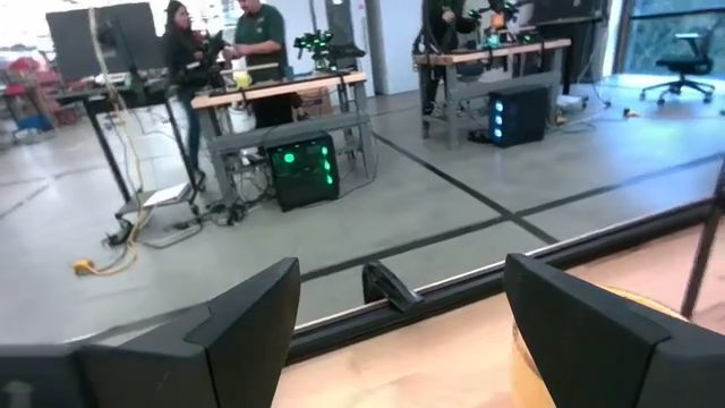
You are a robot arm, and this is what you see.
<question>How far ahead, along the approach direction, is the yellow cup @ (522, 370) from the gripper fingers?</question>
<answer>1.7 inches</answer>
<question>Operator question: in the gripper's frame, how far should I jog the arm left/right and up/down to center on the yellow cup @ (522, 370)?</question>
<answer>right: 2.6 inches / down: 3.1 inches</answer>
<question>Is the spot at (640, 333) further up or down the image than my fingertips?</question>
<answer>down</answer>
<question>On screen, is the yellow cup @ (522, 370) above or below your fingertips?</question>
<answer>below</answer>
